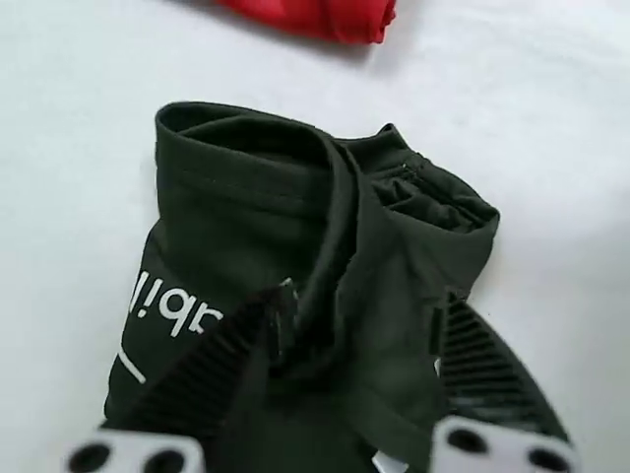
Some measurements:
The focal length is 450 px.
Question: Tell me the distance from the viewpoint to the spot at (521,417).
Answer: ~8.0 cm

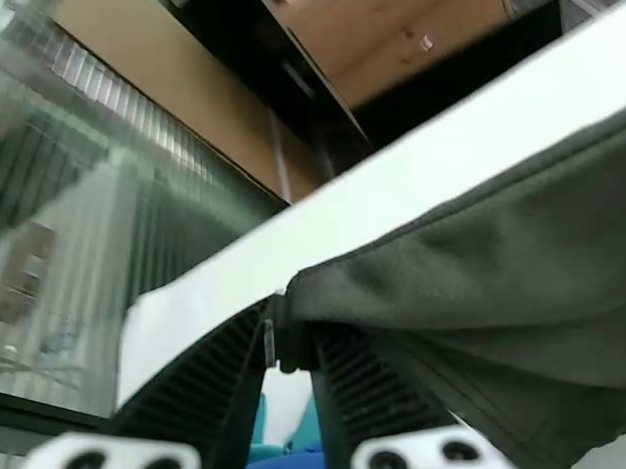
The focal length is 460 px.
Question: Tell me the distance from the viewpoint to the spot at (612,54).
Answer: ~45.1 cm

